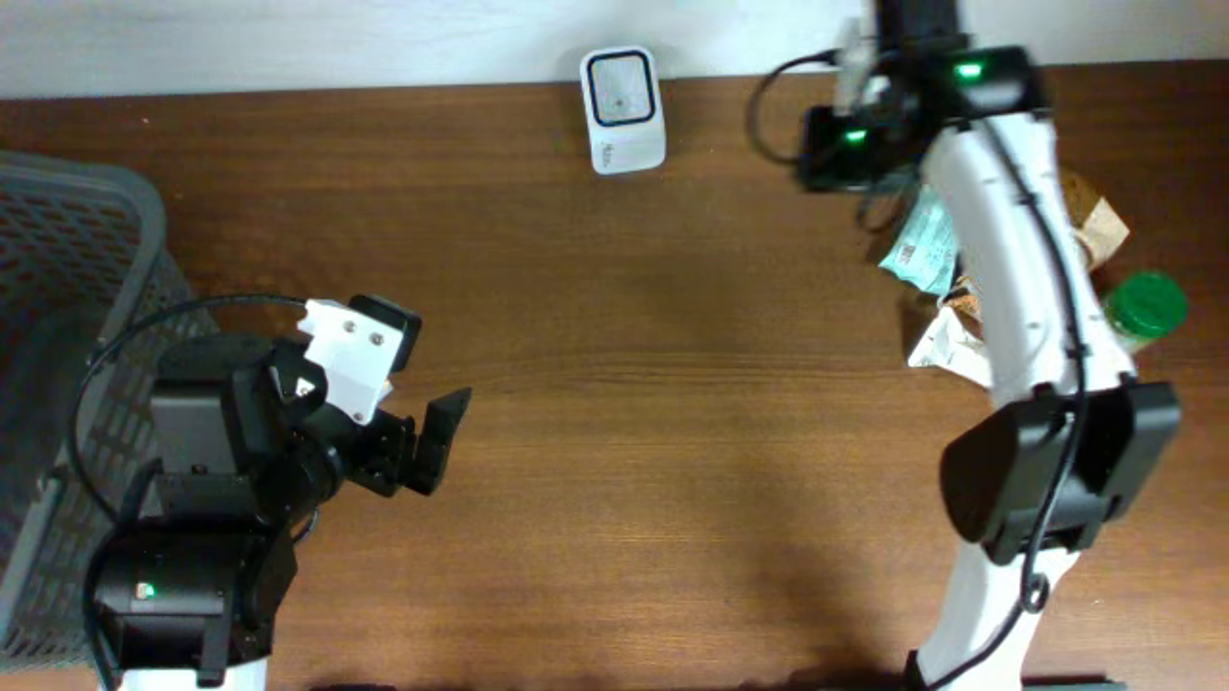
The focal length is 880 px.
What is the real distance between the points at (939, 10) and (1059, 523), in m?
0.347
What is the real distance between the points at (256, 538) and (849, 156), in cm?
51.3
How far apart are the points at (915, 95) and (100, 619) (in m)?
0.538
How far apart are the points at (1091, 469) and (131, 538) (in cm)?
52.7
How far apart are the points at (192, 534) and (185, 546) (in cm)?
1.0
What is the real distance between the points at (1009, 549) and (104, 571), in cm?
49.5
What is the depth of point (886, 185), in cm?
72.8
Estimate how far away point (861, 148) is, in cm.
67.9
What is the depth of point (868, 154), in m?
0.676
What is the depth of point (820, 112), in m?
0.717
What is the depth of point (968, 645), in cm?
61.3
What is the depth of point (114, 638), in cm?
41.5
